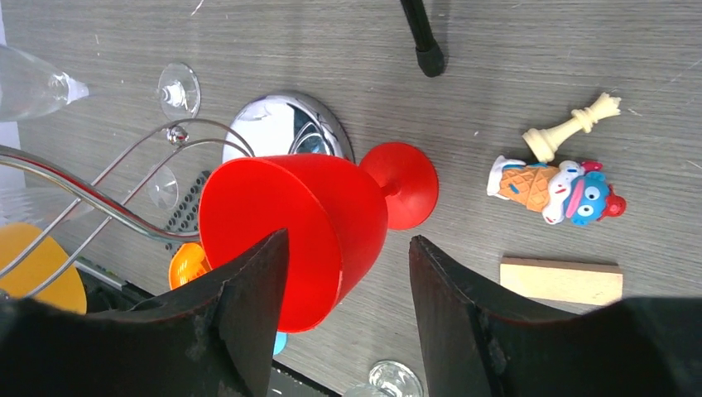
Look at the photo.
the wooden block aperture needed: 27 mm
